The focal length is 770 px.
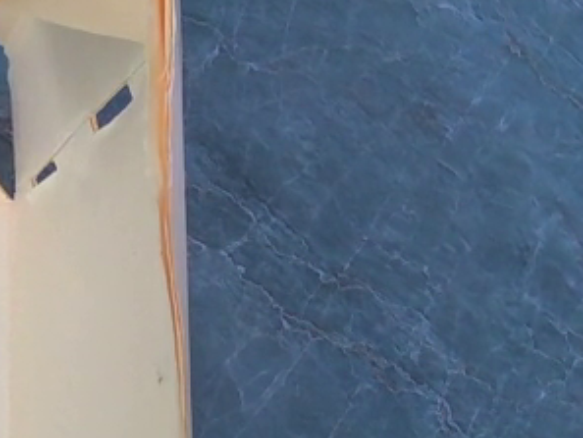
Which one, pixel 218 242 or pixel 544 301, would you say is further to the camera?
pixel 544 301

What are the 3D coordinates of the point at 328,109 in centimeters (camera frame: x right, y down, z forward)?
(1.2, -3.6, 26.2)

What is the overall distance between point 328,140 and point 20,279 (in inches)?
4.38

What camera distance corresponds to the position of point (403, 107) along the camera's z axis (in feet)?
0.881

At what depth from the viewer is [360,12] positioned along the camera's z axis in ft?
0.890

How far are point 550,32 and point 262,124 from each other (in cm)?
11.0

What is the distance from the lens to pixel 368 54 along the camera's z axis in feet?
0.883

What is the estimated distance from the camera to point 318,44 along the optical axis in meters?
0.266

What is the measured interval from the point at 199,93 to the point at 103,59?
0.327 ft

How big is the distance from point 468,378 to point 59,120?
15.6 centimetres

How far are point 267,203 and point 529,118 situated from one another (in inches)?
3.84

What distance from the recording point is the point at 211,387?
235 millimetres

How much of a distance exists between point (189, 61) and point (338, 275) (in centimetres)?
8.5

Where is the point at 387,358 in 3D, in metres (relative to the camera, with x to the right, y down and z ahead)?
(0.031, 0.045, 0.251)

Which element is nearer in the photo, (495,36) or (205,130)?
(205,130)

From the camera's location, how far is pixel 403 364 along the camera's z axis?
0.825ft

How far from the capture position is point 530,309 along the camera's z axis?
10.47 inches

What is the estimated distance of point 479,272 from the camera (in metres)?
0.264

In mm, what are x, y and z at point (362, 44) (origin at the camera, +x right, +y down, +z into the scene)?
(23, -58, 269)

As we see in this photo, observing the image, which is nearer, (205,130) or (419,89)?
(205,130)

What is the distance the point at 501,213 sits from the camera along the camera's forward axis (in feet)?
0.885
